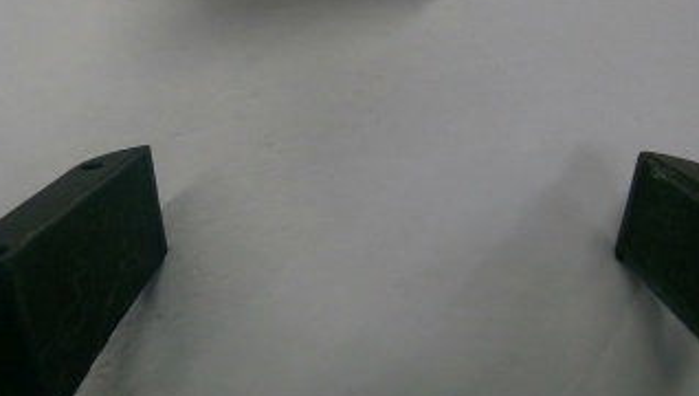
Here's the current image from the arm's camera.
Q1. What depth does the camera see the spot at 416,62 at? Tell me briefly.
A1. Somewhere near 4.5 inches.

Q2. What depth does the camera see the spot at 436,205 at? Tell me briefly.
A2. Somewhere near 4.0 inches.

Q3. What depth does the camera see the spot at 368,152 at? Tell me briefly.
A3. Somewhere near 4.2 inches.

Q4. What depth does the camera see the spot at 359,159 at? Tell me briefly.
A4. Somewhere near 4.2 inches.

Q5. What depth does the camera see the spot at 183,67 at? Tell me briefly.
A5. Somewhere near 4.5 inches.

